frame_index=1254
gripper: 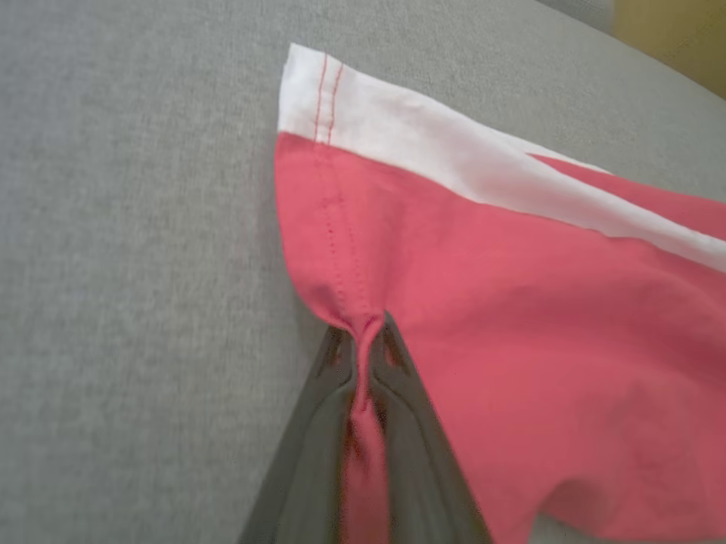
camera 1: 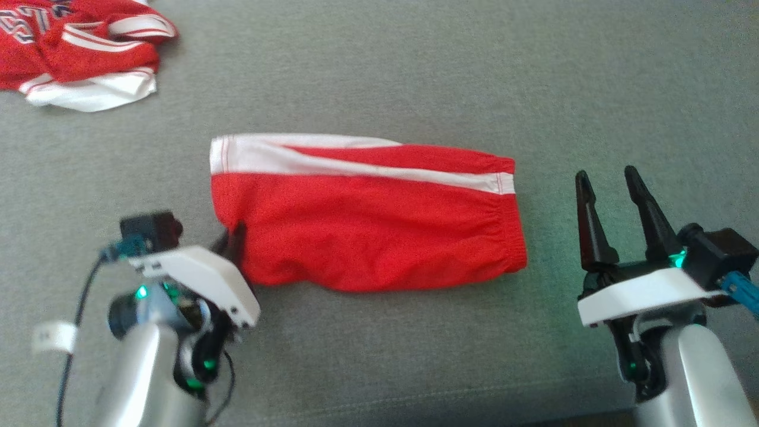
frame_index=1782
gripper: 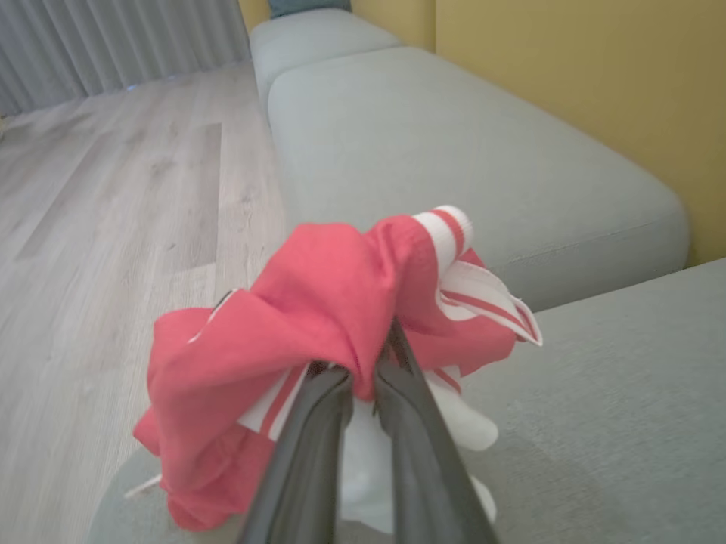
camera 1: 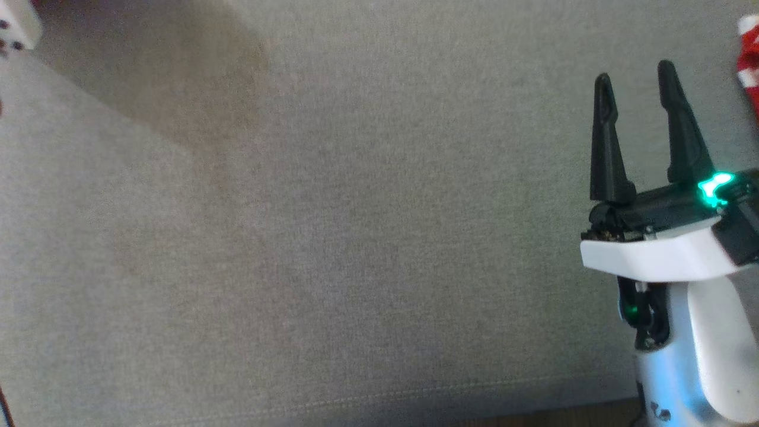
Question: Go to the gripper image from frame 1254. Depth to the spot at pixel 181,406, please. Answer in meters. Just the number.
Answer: 0.096

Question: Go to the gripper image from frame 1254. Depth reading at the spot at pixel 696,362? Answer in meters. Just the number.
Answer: 0.149

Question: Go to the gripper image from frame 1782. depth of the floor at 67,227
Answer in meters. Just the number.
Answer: 1.365

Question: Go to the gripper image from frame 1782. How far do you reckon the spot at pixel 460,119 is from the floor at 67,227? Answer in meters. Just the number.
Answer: 1.457

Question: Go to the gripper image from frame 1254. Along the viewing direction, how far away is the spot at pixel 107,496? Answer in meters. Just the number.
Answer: 0.085

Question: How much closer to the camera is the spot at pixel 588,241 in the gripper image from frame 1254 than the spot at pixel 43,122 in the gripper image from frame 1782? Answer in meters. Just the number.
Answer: 2.341

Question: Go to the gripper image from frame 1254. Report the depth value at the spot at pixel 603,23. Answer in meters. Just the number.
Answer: 0.501

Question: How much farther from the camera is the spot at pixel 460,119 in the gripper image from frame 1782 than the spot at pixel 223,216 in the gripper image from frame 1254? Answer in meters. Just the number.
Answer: 0.604

